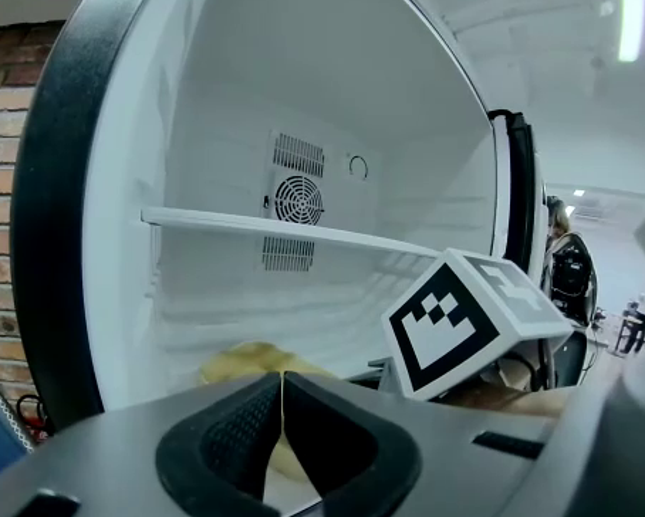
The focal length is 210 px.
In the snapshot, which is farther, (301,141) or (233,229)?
(301,141)

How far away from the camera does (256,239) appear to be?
28.1 centimetres

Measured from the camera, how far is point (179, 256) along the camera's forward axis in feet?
0.710

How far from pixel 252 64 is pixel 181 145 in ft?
0.403

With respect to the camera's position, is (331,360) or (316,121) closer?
(316,121)

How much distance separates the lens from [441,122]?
270 millimetres

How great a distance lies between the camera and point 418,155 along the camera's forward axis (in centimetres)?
34.8

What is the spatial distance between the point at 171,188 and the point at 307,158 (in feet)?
0.659

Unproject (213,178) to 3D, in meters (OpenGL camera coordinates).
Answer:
(-0.130, 0.101, -0.232)

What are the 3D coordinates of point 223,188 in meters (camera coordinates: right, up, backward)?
(-0.120, 0.090, -0.242)

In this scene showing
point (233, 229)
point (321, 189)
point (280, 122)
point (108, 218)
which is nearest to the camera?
point (108, 218)

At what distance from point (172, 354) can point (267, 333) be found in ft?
0.470

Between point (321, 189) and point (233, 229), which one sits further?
point (321, 189)

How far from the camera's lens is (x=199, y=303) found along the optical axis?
240mm

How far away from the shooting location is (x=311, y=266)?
1.146 ft

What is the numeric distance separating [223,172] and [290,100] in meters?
0.138

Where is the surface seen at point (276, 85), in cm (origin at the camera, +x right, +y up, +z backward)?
(-4.8, 21.6, -22.2)

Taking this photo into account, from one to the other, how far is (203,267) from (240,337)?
0.118 metres

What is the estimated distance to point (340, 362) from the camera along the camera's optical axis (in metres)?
0.382

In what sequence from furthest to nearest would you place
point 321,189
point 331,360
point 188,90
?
point 331,360 → point 321,189 → point 188,90

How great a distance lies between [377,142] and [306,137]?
0.139m

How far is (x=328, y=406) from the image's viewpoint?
0.241 ft

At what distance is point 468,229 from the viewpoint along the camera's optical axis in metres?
0.297
